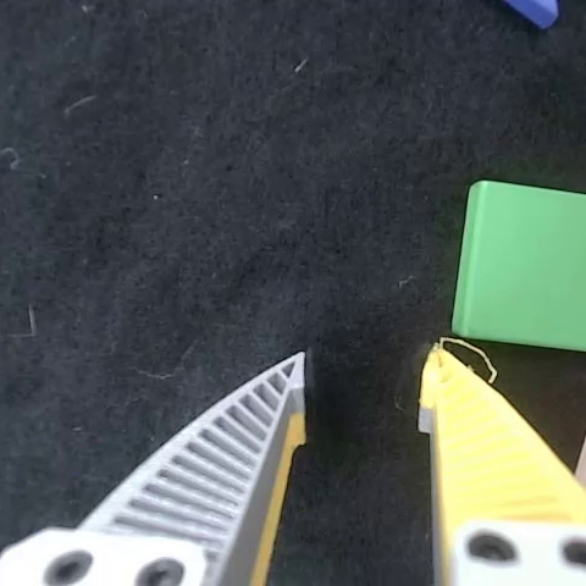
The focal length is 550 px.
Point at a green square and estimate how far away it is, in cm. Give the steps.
Position in the image: (541, 266)
Endpoints: (530, 344), (550, 189)
Apparent size = √((550 − 530)² + (344 − 189)²) = 156 px
True size ≈ 3.4 cm
Depth = focal length × true size / apparent size = 550 × 3.4 / 156 = 12.0 cm
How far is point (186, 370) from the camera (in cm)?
12.7
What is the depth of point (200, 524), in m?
0.082
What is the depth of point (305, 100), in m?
0.126
